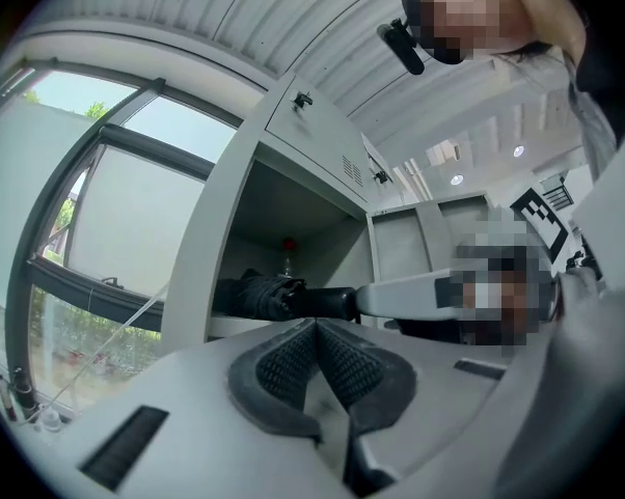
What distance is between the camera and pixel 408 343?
0.064 meters

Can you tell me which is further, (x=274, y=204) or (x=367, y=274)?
(x=274, y=204)

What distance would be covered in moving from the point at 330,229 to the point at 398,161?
1.594 metres

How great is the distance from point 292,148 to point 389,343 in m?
0.256

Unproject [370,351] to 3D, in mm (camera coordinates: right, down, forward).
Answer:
(26, 47, 63)

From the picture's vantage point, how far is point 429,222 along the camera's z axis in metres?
0.245

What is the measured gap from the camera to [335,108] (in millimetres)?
426

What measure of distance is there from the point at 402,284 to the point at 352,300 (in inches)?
1.74

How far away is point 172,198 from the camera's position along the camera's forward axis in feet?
2.253

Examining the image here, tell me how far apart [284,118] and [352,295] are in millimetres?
296

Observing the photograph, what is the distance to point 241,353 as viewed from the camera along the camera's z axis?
0.060 metres

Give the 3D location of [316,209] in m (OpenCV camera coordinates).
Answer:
(0.008, -0.094, 0.355)

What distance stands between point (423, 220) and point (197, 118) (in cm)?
161.0

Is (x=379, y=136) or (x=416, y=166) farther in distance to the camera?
(x=416, y=166)

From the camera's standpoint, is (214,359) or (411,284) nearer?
(214,359)

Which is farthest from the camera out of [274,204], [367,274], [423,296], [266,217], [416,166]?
[416,166]

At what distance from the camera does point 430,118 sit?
1.043 m

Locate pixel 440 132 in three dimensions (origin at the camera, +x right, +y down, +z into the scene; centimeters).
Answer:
(126.4, -114.7, 104.1)

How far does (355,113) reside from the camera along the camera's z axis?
4.096 feet

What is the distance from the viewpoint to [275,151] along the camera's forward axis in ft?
0.621

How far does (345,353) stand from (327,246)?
35.3 centimetres

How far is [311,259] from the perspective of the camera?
1.491ft

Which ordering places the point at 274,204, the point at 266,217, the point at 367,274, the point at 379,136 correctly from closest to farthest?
the point at 367,274, the point at 274,204, the point at 266,217, the point at 379,136
